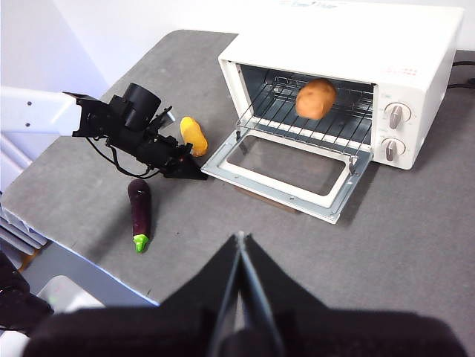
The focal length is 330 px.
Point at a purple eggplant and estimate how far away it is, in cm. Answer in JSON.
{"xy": [139, 212], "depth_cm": 66.4}
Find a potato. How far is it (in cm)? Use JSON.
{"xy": [317, 99], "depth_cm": 58.6}
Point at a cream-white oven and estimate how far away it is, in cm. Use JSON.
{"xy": [349, 44], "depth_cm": 54.4}
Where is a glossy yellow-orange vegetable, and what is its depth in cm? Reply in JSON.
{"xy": [194, 134], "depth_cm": 76.1}
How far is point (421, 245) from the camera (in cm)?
52.8
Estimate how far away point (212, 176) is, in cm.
72.0
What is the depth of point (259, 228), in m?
0.617
